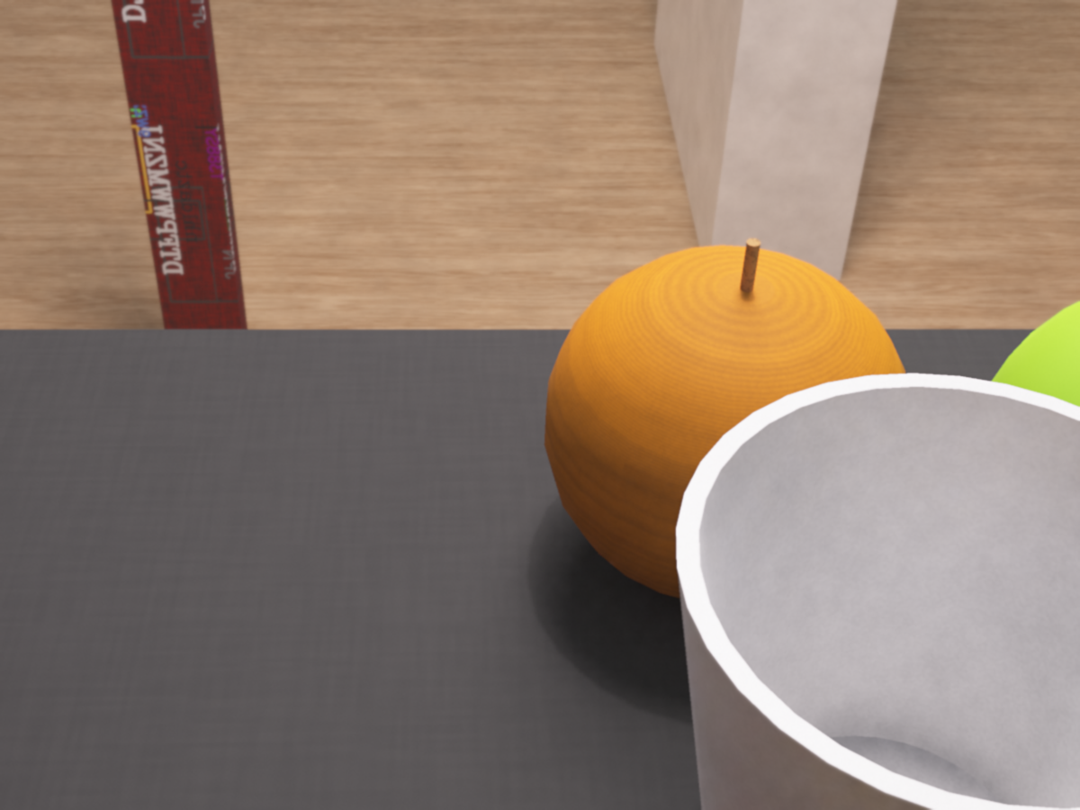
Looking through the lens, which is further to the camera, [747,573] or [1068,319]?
[1068,319]

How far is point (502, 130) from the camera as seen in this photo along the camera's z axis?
2.00 m

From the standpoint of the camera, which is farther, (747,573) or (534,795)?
(534,795)

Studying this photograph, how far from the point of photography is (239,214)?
1.82 meters

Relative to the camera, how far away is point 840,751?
0.592 ft

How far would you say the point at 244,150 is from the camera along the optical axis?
1.94 meters

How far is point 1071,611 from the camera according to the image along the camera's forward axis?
9.50 inches

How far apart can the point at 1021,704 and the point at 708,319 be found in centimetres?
8.5

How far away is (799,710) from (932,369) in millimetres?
125

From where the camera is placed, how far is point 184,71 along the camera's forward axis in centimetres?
131.8

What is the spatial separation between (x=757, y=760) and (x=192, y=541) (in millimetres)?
154

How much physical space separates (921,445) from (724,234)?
1485mm

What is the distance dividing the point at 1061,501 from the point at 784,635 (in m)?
0.05

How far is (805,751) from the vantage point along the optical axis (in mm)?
182

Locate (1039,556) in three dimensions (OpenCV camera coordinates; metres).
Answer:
(0.082, 0.025, 0.242)

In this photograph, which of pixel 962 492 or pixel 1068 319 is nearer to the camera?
pixel 962 492

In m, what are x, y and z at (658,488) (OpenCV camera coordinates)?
(0.021, 0.015, 0.263)

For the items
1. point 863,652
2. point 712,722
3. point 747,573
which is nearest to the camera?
point 712,722

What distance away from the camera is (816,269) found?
11.29 inches

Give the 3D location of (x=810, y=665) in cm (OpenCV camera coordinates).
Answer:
(4.7, 4.6, 26.1)

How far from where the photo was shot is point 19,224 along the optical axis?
70.46 inches

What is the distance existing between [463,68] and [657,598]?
1.90 metres

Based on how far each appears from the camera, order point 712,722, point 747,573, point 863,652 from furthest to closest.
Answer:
point 863,652 → point 747,573 → point 712,722
